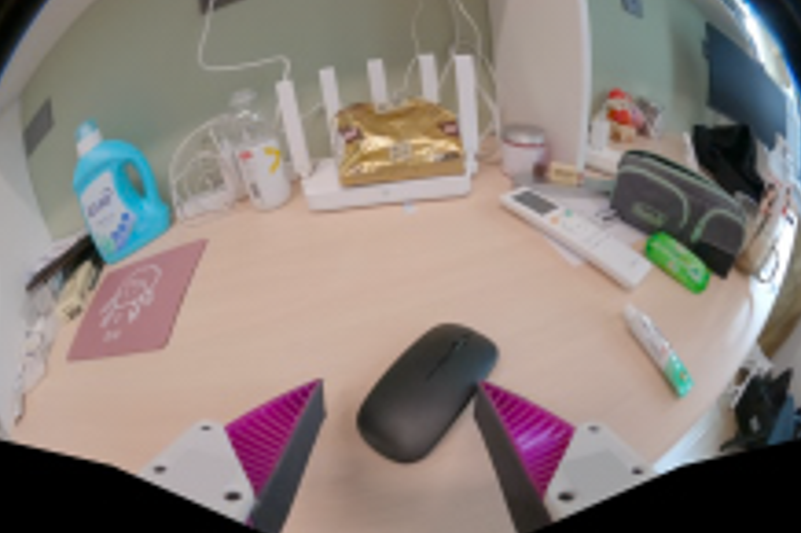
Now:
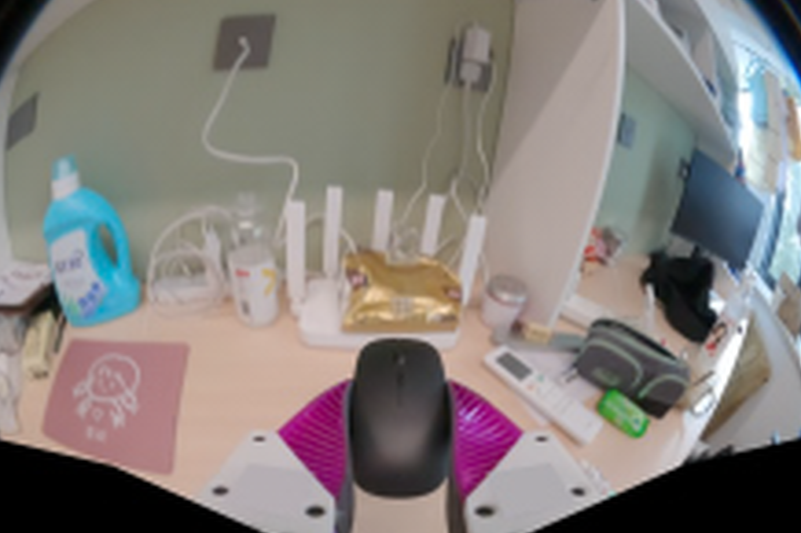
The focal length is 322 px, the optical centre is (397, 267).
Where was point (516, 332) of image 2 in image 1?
[539, 176]
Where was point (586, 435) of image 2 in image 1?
[630, 276]
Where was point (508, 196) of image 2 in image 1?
[510, 52]
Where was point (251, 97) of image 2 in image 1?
[238, 22]
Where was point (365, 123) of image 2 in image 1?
[347, 13]
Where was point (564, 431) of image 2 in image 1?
[600, 270]
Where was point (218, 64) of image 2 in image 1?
[203, 9]
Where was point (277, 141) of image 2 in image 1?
[269, 49]
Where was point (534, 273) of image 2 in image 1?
[550, 117]
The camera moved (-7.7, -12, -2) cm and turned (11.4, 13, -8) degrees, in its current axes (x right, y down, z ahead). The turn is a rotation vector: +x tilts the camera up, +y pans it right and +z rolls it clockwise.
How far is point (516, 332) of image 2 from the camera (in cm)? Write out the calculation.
Match in image 1: (539, 176)
Lens distortion: too large to triangulate
Depth by eye ~ 47.5 cm
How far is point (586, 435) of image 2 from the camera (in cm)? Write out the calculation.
Match in image 1: (630, 276)
Lens distortion: too large to triangulate
Depth by eye ~ 30.3 cm
